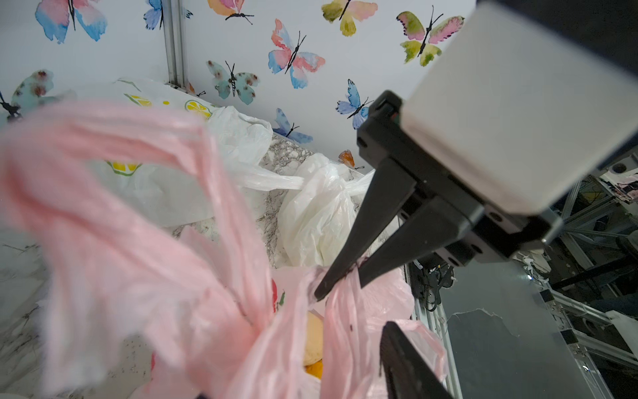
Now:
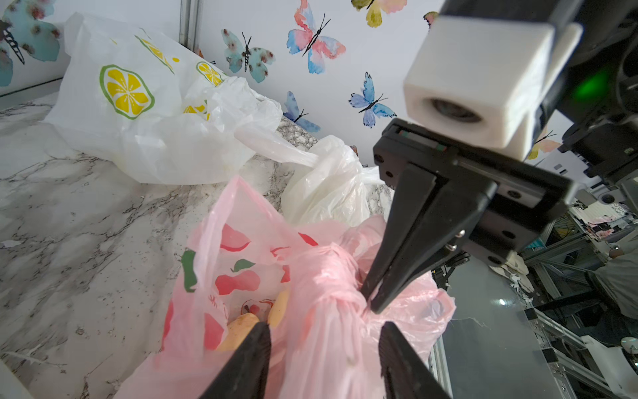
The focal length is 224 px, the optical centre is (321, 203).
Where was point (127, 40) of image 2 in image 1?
[117, 102]
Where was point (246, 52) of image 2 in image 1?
[232, 78]
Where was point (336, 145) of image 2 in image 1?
[319, 165]
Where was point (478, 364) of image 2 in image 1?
[488, 355]
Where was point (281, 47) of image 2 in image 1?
[263, 68]
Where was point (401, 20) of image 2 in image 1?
[374, 25]
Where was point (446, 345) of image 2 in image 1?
[453, 340]
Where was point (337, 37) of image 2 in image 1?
[315, 50]
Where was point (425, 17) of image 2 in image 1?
[398, 18]
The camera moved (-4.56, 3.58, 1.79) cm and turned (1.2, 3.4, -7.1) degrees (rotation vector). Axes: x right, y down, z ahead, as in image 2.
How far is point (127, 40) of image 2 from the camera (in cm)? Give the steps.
Same point in image 1: (117, 102)
Lens distortion: small, but non-square pixels can throw off triangulation
Depth ≈ 32.5 cm
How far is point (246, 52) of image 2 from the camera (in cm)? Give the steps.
Same point in image 1: (232, 78)
Lens distortion: small, but non-square pixels can throw off triangulation
Depth ≈ 62.9 cm
